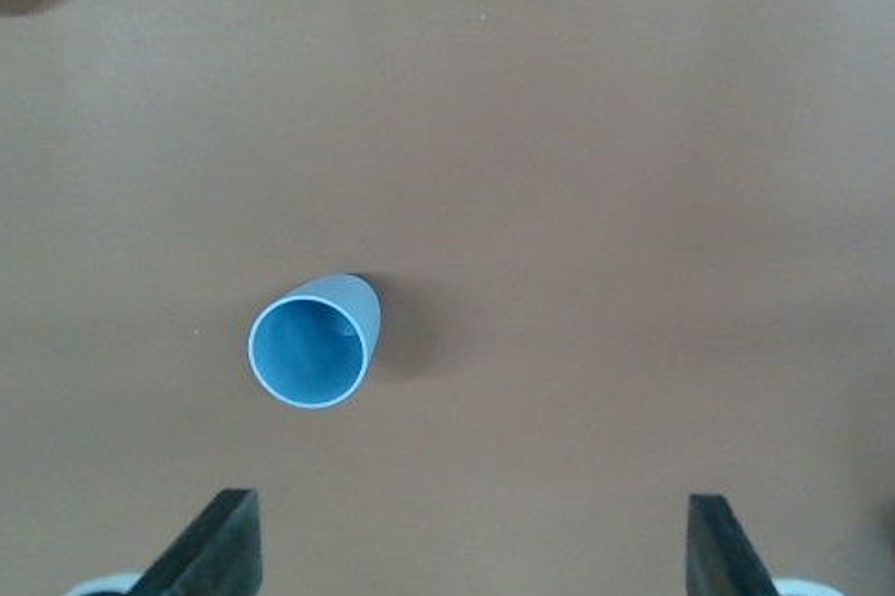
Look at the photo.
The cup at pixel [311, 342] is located 0.410 meters from the end effector's fingertips.
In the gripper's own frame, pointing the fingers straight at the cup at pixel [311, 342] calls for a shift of 0.148 meters to the left and 0.056 meters down.
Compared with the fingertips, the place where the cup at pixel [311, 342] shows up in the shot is higher.
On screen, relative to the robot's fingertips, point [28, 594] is lower.
